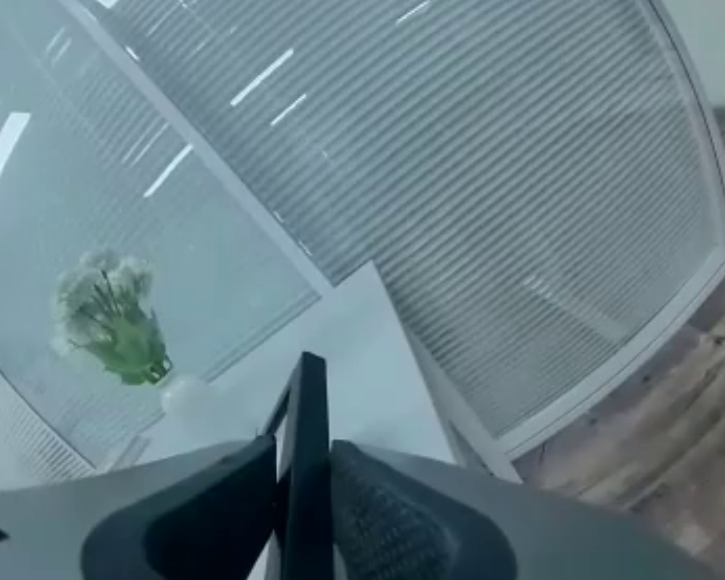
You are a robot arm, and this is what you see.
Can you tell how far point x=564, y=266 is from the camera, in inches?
26.9
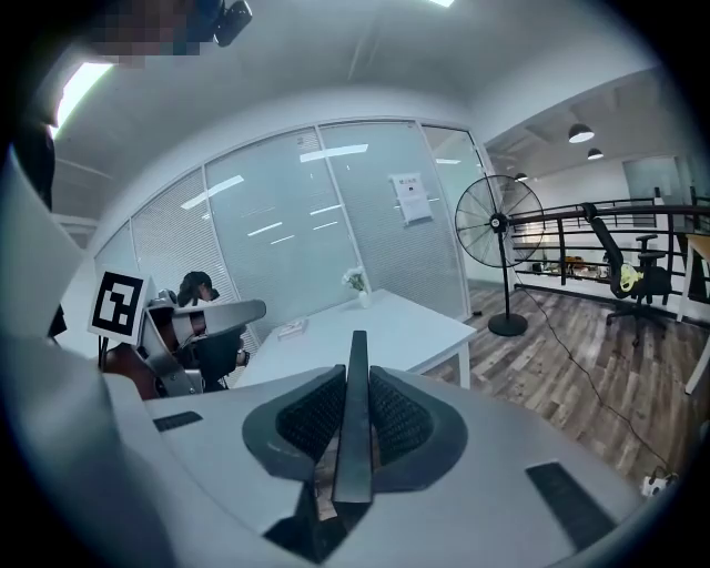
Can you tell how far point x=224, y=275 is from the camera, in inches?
47.2
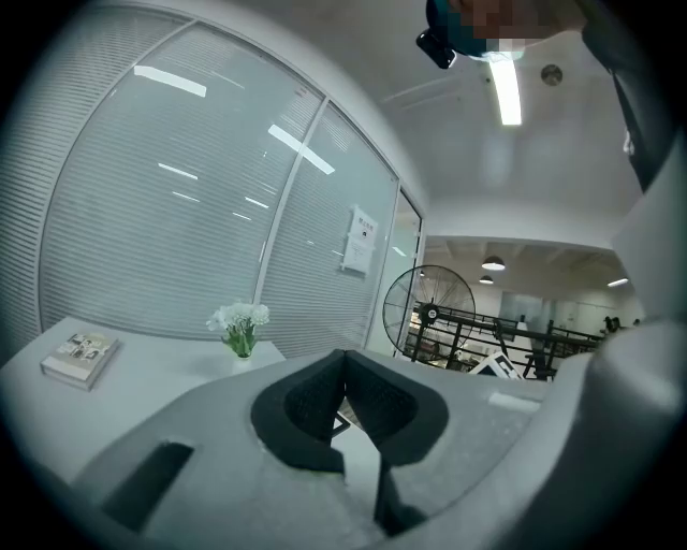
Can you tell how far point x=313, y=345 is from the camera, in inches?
41.4
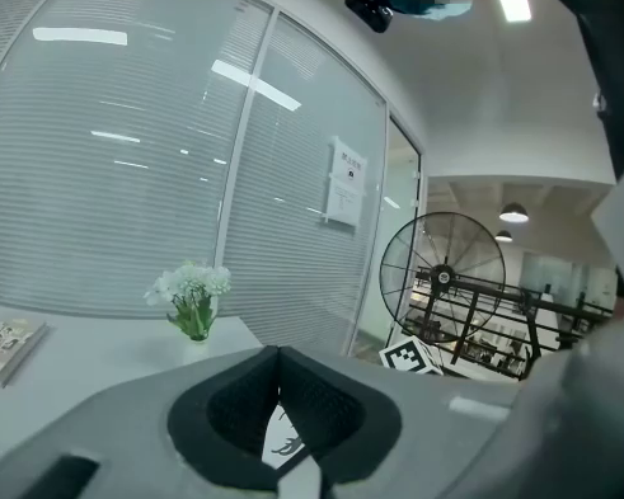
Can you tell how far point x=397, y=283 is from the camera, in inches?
47.5
